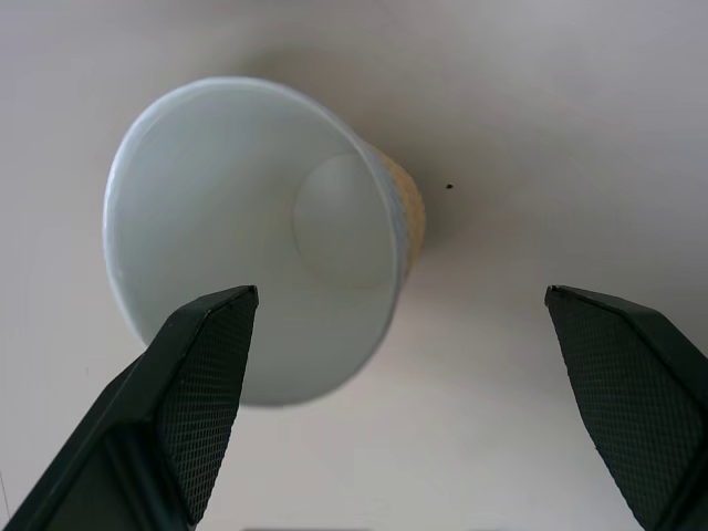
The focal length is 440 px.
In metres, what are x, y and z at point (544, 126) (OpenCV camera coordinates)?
(0.064, -0.047, 0.145)

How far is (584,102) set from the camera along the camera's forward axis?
0.461ft

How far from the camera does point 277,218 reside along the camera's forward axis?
0.164 m

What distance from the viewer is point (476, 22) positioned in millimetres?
144

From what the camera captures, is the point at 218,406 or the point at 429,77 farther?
the point at 429,77

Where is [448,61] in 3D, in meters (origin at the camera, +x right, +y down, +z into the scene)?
(0.032, -0.071, 0.149)

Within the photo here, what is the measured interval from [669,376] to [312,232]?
131mm

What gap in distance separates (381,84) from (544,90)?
0.056 meters

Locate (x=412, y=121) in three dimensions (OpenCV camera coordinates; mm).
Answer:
(21, -53, 158)

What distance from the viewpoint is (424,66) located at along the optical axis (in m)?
0.152

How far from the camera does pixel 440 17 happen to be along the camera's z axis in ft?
0.483

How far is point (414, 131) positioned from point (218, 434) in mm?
123

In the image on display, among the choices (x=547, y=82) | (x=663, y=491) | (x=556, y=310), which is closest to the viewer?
(x=663, y=491)

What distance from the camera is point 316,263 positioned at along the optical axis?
0.174 m

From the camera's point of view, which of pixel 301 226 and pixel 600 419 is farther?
pixel 301 226

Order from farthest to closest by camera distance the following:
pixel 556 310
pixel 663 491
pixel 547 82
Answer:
pixel 547 82 > pixel 556 310 > pixel 663 491

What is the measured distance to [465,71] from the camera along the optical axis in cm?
14.9

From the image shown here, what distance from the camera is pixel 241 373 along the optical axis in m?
0.091

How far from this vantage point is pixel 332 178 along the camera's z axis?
16.6cm

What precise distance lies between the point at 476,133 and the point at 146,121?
0.105 meters

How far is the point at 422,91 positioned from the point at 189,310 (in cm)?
11.7

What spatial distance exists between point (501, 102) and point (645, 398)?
11.1 centimetres

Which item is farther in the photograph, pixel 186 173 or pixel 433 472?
pixel 433 472
